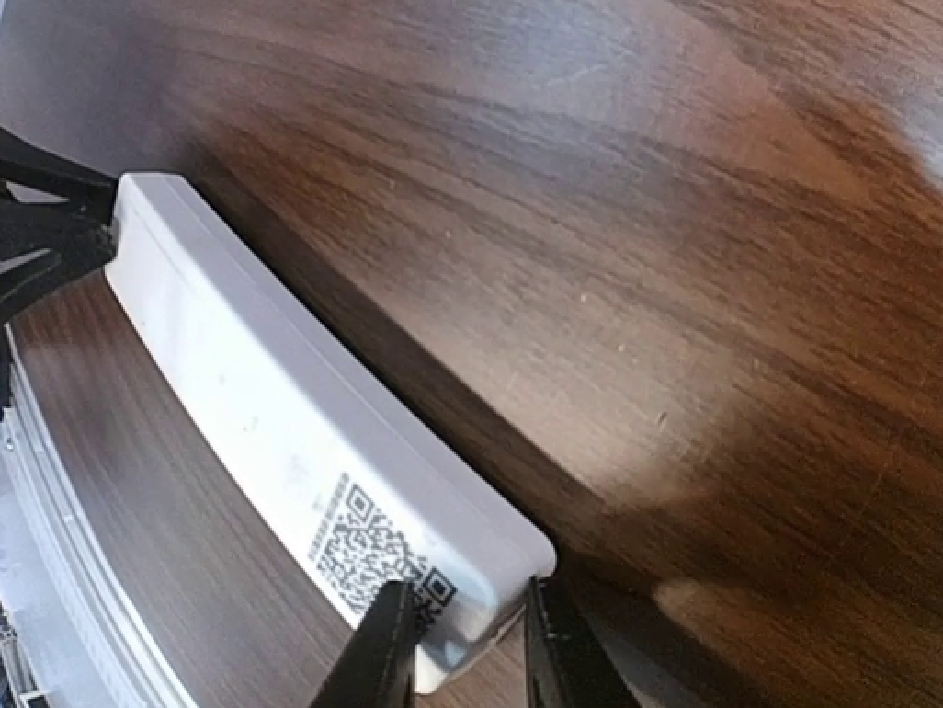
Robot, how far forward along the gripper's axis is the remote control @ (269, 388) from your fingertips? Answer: Estimated 3.0 centimeters.
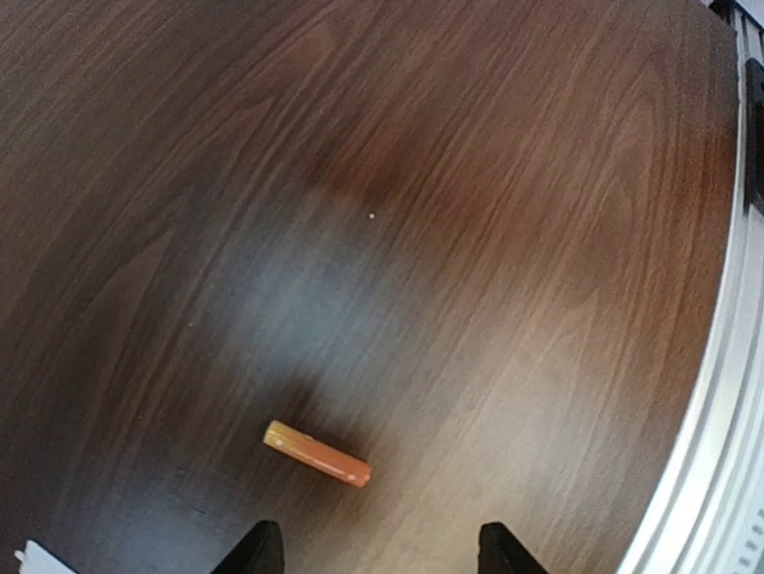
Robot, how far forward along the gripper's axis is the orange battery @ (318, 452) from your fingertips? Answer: Estimated 6.1 centimeters.
